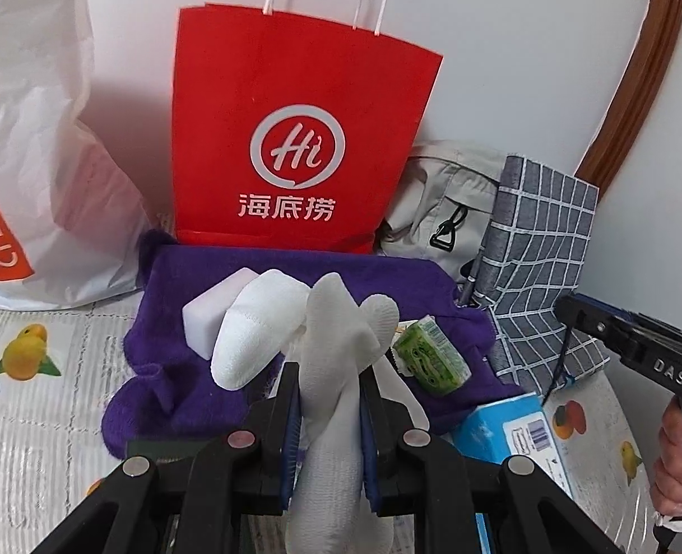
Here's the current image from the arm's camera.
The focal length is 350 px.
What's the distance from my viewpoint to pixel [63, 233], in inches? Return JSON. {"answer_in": 7.6}
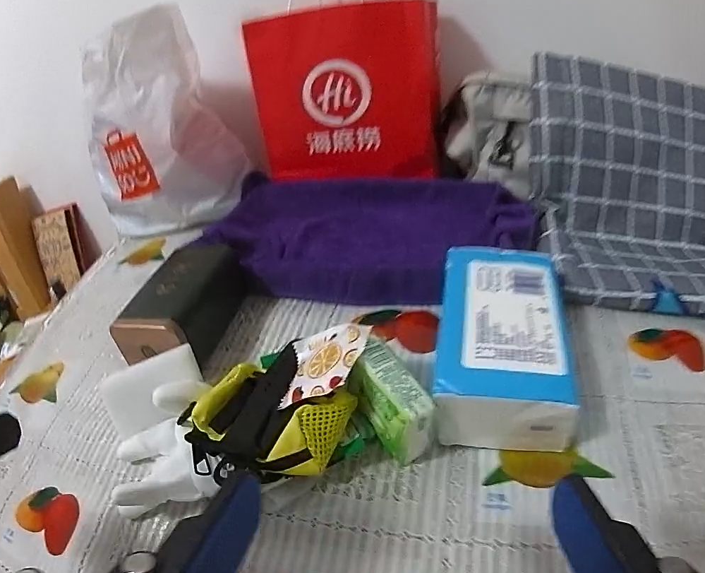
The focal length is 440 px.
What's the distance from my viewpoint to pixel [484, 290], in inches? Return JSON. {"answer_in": 12.0}
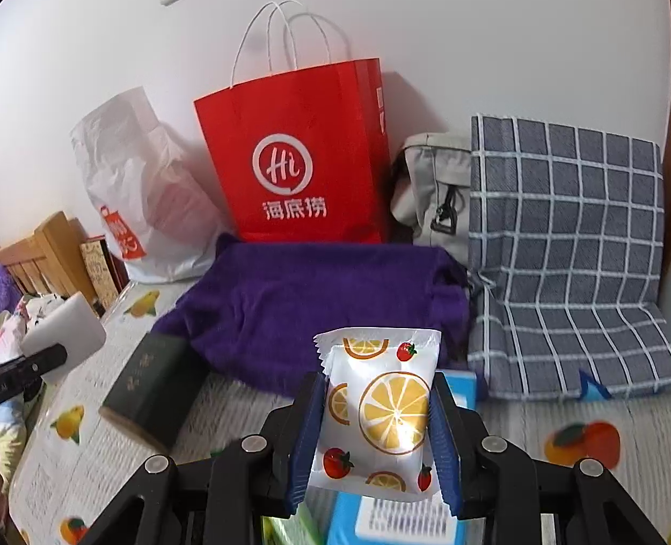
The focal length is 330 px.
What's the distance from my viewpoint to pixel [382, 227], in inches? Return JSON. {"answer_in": 17.4}
